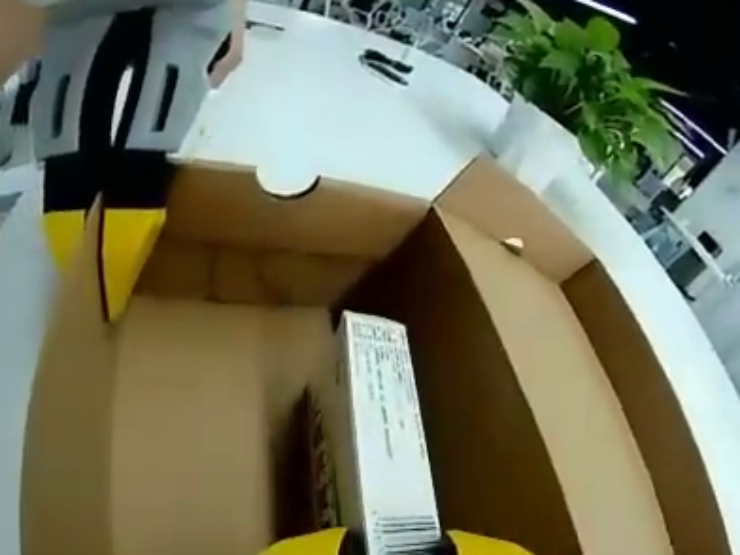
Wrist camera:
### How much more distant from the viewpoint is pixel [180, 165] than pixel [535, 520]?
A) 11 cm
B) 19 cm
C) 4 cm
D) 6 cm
C

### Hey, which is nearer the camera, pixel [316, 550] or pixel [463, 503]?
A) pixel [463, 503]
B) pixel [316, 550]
B

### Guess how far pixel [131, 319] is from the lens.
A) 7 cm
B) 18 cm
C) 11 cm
B

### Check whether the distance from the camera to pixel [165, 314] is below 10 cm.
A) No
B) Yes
A

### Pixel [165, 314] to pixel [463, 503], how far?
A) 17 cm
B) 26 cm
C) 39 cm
A

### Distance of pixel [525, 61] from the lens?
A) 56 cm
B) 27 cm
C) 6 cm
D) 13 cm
A

